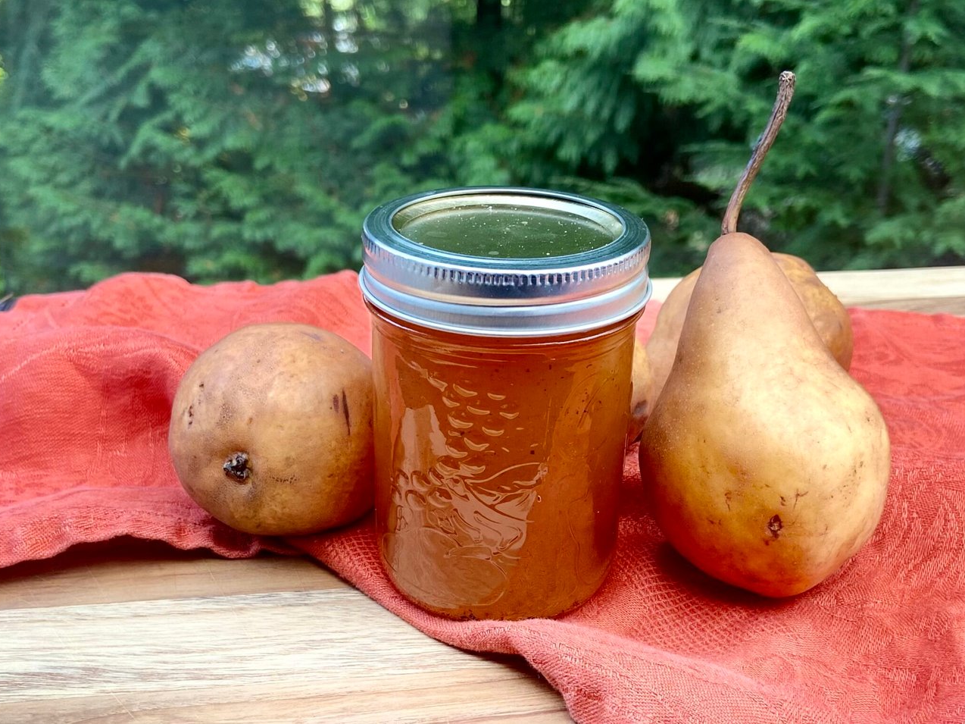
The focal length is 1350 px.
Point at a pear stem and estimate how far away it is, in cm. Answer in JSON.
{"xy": [760, 151], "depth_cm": 40.0}
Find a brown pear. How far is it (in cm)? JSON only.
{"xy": [760, 426], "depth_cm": 33.3}
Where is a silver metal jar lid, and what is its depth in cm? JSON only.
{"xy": [507, 262], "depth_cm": 30.6}
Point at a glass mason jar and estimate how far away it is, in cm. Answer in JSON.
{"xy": [503, 392], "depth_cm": 31.7}
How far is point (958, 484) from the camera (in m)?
0.402
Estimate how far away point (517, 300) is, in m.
0.306
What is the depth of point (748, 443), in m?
0.333
